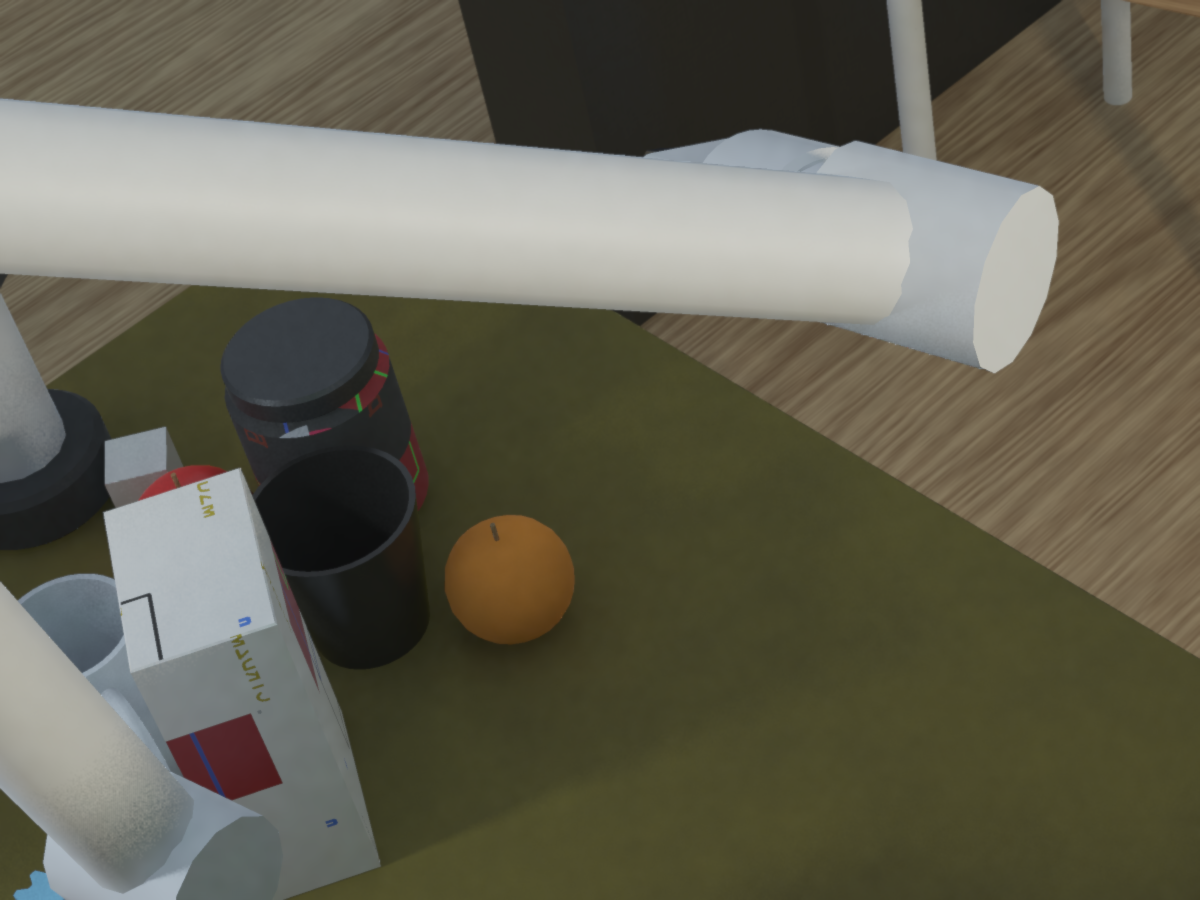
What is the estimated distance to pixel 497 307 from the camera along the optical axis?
1.28 m

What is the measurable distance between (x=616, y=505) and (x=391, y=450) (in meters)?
0.12

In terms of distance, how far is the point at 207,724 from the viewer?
93.2 centimetres

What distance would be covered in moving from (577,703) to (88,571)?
0.939ft

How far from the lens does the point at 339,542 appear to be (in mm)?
1127

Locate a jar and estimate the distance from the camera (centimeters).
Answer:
[315, 388], 108.9 centimeters

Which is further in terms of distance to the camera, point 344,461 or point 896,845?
point 344,461

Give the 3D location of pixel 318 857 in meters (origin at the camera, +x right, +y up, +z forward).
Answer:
(-0.123, -0.178, 1.006)

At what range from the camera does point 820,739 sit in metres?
1.03

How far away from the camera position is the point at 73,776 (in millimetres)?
731

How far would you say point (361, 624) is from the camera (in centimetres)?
107.5

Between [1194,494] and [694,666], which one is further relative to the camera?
[1194,494]

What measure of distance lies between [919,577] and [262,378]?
327mm

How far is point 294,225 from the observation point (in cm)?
58.8

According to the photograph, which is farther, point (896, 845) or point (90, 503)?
point (90, 503)

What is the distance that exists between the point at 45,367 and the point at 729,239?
1816 mm

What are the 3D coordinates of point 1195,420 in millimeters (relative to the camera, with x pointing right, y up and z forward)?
(523, 26, 2018)

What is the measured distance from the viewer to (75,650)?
1079 mm
